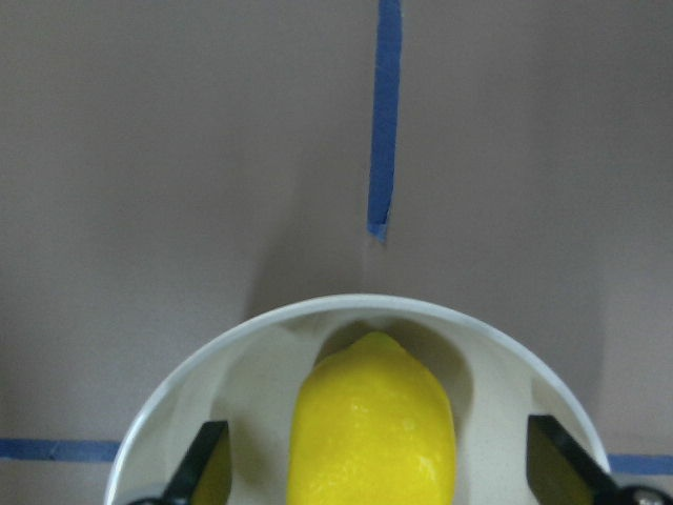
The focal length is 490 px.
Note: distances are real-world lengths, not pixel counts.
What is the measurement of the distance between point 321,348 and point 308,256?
4.0cm

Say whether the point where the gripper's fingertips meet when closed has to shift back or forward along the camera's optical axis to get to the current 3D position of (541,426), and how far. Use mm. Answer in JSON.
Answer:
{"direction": "back", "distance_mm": 24}

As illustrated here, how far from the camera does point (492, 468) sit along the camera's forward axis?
0.22 meters

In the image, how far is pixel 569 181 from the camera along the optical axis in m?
0.20

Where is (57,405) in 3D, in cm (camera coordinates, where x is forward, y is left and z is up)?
(21.5, 12.4, -6.7)

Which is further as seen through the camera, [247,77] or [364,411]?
[247,77]

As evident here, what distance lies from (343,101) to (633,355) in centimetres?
16.4

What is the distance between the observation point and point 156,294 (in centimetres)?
20.6

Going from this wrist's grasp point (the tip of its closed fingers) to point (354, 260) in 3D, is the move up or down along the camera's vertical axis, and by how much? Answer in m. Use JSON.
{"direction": "up", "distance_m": 0.055}

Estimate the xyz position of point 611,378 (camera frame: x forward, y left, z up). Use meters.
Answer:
(0.211, -0.119, -0.054)

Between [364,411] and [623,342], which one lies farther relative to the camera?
[623,342]

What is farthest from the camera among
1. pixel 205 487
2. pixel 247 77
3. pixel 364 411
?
pixel 247 77

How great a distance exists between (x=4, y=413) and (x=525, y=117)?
0.26 meters

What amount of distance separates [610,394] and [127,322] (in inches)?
8.30

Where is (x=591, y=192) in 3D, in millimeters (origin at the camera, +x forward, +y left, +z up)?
(200, -104, 26)

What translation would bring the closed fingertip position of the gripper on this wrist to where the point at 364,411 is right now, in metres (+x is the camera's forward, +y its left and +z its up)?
(-0.002, 0.004, 0.007)

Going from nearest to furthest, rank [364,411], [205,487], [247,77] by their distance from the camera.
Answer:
[205,487] < [364,411] < [247,77]

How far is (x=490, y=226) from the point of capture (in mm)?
202

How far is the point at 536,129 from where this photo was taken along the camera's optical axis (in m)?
0.20

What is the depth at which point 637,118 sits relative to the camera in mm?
197

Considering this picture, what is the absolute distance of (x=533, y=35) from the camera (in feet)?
0.63

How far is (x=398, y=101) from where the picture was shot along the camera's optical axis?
0.20 m

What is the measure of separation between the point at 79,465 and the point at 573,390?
8.72 inches

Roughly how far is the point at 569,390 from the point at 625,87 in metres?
0.13

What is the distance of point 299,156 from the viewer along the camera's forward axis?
0.648 feet

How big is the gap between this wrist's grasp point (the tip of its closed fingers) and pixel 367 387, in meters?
0.01

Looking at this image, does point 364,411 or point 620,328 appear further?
point 620,328
